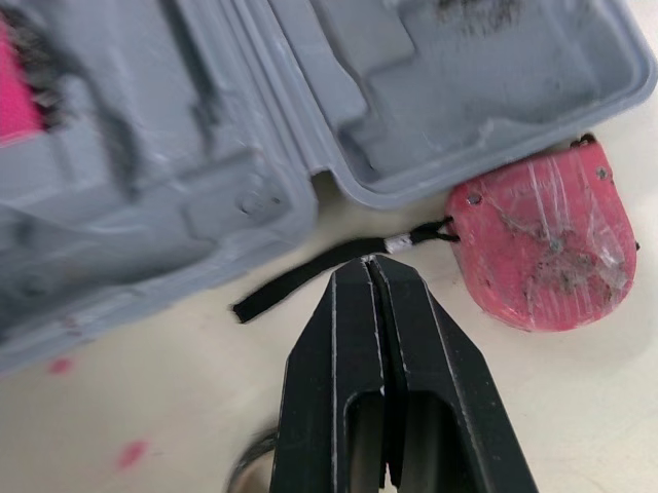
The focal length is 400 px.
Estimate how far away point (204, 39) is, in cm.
12.7
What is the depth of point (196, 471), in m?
0.118
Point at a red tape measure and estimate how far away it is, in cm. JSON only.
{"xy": [539, 252], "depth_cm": 13.2}
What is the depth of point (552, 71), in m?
0.151
